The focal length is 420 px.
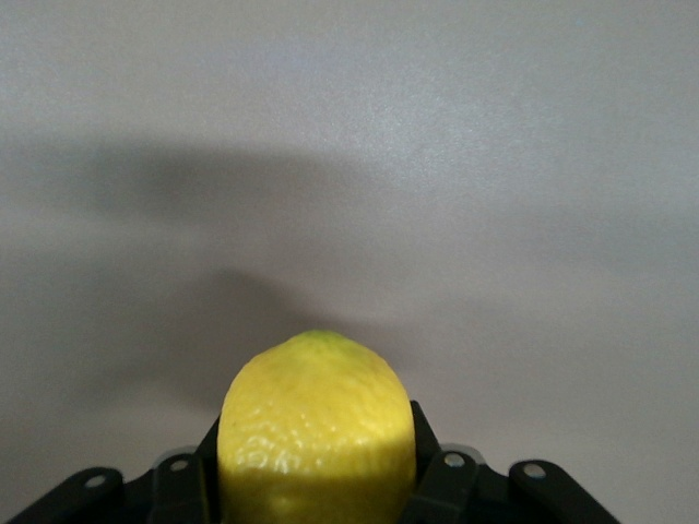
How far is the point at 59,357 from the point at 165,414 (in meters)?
0.061

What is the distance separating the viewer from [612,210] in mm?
210

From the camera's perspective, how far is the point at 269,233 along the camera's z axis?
0.669ft

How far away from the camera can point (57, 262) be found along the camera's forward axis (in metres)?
0.202

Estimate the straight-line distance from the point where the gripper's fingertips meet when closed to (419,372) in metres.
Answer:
0.079

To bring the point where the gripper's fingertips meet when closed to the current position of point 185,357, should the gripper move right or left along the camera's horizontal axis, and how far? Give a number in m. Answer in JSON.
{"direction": "left", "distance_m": 0.076}

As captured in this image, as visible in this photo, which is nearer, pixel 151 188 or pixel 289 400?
pixel 289 400

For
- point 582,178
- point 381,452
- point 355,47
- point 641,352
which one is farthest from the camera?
point 641,352

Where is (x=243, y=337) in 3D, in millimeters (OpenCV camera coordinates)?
(-56, 38, 217)

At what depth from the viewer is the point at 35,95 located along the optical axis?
0.183 metres

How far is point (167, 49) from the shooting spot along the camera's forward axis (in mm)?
181

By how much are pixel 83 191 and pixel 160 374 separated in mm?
98

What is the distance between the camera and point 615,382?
23.6 cm

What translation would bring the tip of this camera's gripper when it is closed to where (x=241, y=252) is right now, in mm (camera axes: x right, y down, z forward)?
(-43, -65, 42)

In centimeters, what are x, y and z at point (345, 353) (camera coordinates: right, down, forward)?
(-0.2, 2.7, 12.8)

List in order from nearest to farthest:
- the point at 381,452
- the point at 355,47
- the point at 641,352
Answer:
1. the point at 381,452
2. the point at 355,47
3. the point at 641,352

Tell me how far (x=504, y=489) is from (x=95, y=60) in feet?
0.727

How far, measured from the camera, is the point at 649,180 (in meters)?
0.207

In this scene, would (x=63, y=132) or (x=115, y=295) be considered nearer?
(x=63, y=132)

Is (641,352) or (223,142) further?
(641,352)

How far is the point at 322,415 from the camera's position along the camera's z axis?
11.1 centimetres

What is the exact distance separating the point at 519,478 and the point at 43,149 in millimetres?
226

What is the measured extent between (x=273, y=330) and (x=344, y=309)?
0.038 meters

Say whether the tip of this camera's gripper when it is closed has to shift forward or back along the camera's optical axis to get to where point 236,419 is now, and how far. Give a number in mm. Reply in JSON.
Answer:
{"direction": "back", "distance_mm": 49}

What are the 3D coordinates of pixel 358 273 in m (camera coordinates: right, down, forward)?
(0.003, 0.005, 0.211)

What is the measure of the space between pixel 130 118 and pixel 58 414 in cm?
16.0

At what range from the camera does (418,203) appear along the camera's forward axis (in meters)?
0.204
